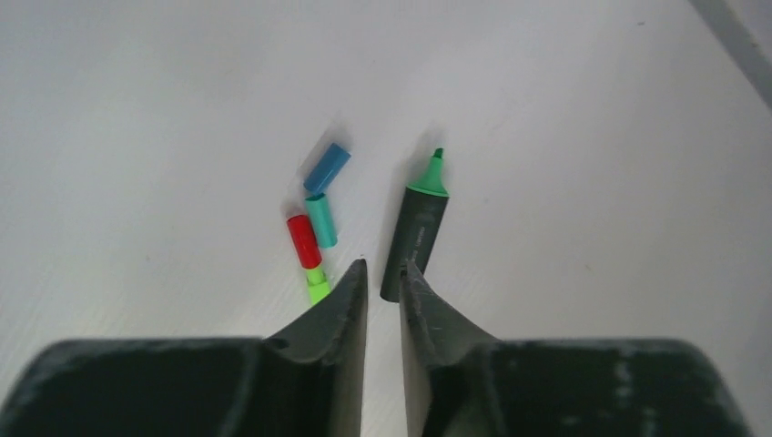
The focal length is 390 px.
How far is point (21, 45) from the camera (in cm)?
17.6
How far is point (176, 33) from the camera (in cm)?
18.8
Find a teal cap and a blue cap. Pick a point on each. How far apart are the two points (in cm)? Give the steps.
Teal cap: pixel (317, 205), depth ≈ 21.9 cm
Blue cap: pixel (333, 159), depth ≈ 21.7 cm
Offset across the image ≈ 2.7 cm
Depth offset = 21.9 − 21.7 = 0.2 cm
Total distance = √(offset across the image² + depth offset²) = √(2.7² + 0.2²) = 2.7 cm
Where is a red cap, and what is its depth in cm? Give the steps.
Position in the image: (299, 223)
Opposite edges: (296, 215), (314, 268)
Span in the image = √((314 − 296)² + (268 − 215)²) = 56 px
Physical span ≈ 3.3 cm
Distance = focal length × physical span ÷ span in the image = 390 × 3.3 ÷ 56 = 23.0 cm
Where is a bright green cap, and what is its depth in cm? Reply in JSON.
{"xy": [427, 186], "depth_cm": 23.0}
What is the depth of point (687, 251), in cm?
31.1
